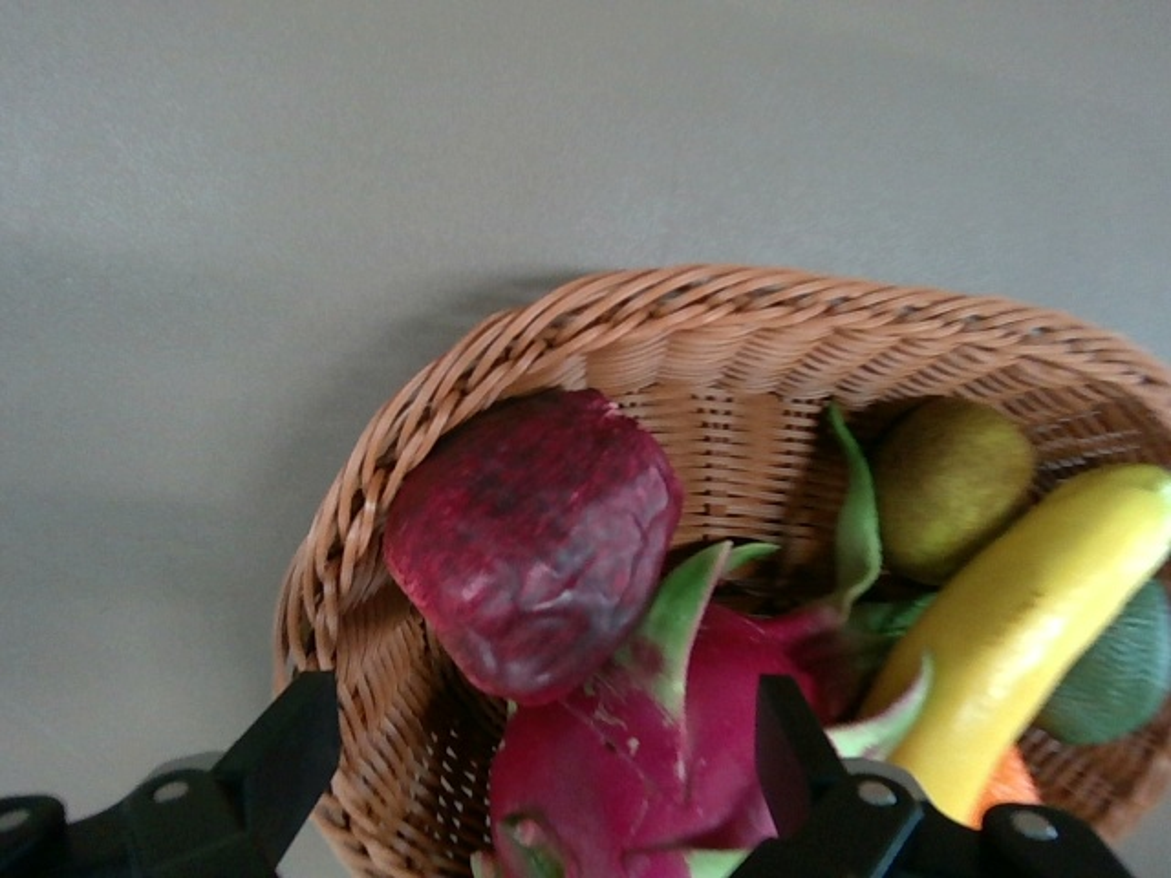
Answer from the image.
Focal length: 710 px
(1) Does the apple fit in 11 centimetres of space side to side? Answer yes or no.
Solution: yes
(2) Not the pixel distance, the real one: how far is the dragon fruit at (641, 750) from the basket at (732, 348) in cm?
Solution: 12
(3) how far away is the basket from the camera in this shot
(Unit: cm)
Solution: 22
